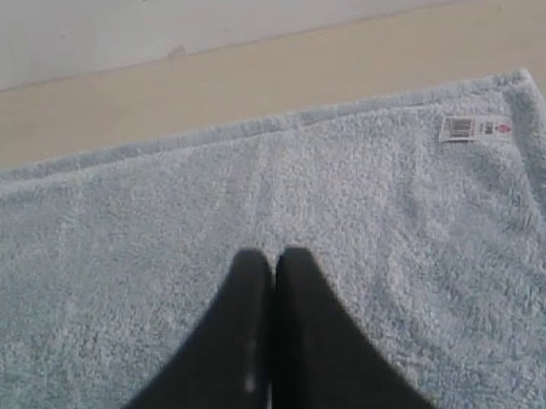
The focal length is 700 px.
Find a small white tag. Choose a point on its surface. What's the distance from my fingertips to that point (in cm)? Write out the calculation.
Where the fingertips would meet: at (274, 302), depth ≈ 12.0 cm
Small white tag: at (459, 127), depth ≈ 48.5 cm
Forward = object depth − fingertip depth = 48.5 − 12.0 = 36.5 cm
Right of the fingertips ≈ 12.5 cm
Down from the fingertips ≈ -2.3 cm
Total distance = √(forward² + right² + down²) = √(36.5² + 12.5² + (-2.3)²) = 38.6 cm
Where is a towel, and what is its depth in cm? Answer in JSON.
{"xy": [2, 306], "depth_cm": 44.8}
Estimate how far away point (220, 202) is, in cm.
48.3
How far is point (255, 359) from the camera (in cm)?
8.2
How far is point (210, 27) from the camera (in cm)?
71.4
